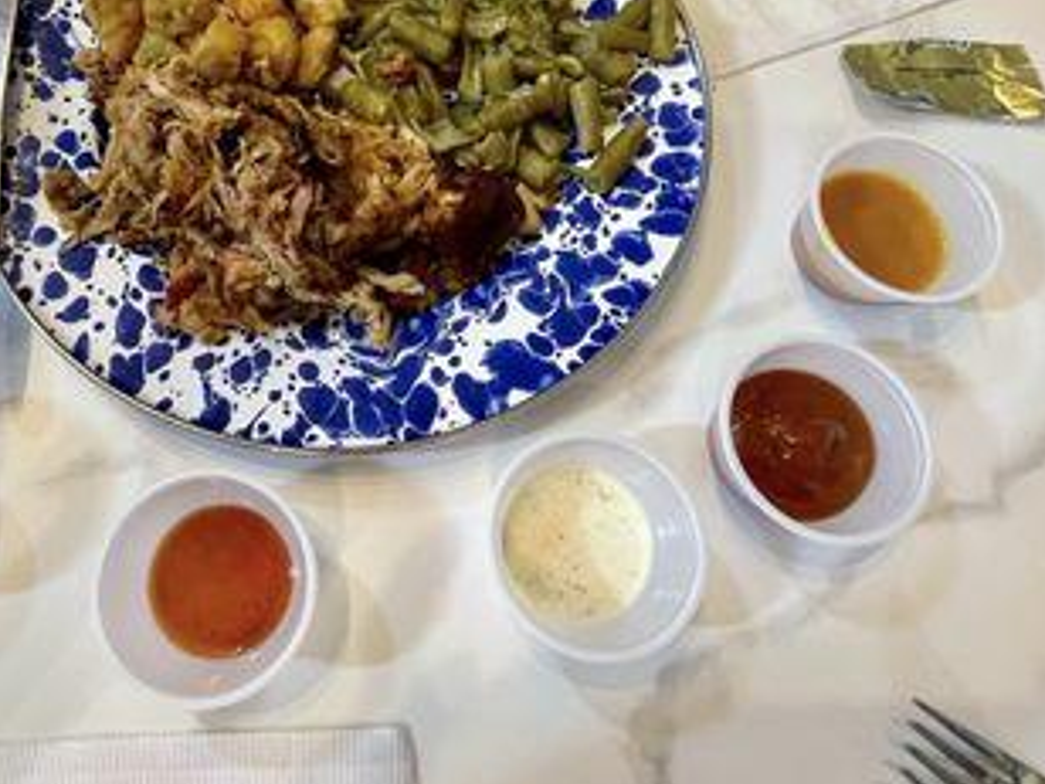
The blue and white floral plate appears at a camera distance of 45 cm.
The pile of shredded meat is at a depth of 46 cm.
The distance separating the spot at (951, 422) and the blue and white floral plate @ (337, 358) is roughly 22 cm.
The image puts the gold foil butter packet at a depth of 51 cm.
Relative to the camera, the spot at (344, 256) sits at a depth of 46 cm.
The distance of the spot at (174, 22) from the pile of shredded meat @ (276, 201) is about 10 cm.
